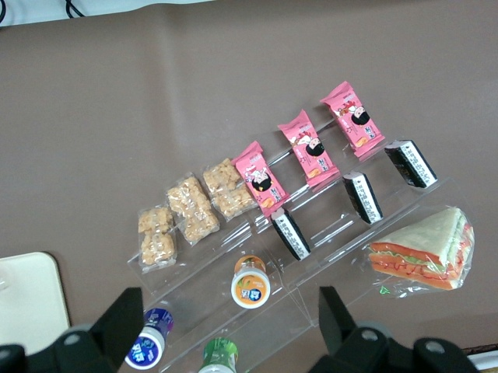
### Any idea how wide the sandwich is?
119 millimeters.

